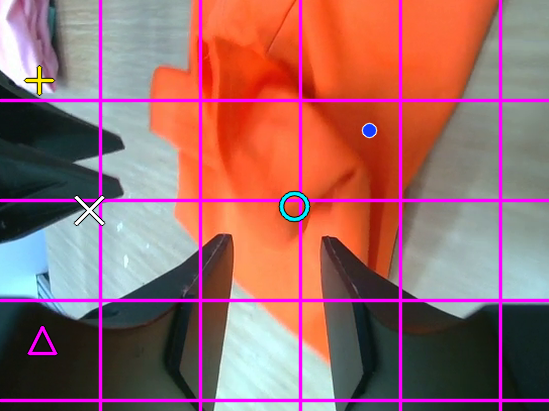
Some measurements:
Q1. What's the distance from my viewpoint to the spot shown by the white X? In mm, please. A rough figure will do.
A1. 543

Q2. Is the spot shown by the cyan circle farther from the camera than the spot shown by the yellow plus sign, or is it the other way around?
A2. spot shown by the yellow plus sign

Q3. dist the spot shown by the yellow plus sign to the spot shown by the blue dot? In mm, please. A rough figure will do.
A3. 476

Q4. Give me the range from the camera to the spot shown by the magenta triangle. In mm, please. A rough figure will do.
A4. 39

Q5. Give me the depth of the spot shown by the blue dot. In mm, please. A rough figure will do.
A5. 197

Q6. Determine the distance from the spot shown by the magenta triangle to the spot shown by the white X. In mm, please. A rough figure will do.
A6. 554

